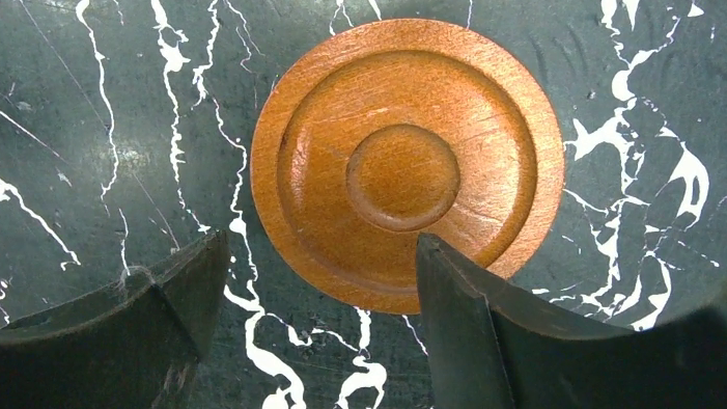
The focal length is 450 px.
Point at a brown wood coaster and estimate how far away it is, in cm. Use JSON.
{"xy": [407, 138], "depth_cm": 15.8}
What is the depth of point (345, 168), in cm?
16.2
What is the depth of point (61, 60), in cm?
16.8
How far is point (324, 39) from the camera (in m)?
0.155
